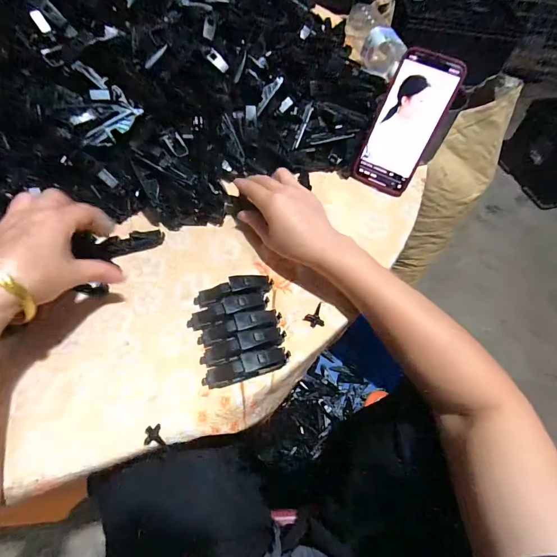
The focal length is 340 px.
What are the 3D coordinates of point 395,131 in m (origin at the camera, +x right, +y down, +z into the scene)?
(0.150, -0.188, 0.433)

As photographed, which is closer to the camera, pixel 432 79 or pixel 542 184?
pixel 432 79

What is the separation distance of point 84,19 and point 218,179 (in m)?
0.23

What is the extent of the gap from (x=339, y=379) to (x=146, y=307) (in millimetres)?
850

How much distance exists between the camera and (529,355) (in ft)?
4.37

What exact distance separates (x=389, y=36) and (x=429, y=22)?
5.113 feet

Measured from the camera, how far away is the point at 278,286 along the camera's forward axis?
372 mm

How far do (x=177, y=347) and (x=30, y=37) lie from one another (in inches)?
15.62

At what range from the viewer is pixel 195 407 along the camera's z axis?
0.30 metres

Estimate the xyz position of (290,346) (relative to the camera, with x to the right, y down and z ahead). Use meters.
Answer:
(0.012, 0.068, 0.339)

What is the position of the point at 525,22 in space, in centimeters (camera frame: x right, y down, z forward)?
(106.3, -110.2, 145.7)

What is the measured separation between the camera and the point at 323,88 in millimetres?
464

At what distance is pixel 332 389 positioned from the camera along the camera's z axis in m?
1.05

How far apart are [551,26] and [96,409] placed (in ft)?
6.72

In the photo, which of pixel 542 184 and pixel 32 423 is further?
pixel 542 184

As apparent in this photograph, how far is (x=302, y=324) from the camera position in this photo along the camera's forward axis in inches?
13.84

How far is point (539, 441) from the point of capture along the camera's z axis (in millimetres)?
273

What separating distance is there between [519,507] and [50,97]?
587 millimetres

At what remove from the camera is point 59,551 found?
0.80 metres

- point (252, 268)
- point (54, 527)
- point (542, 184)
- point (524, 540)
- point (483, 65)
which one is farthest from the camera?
point (483, 65)

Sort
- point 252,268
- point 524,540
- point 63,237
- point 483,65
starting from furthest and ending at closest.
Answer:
1. point 483,65
2. point 252,268
3. point 63,237
4. point 524,540

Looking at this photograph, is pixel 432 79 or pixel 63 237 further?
pixel 432 79

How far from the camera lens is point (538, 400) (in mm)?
1353
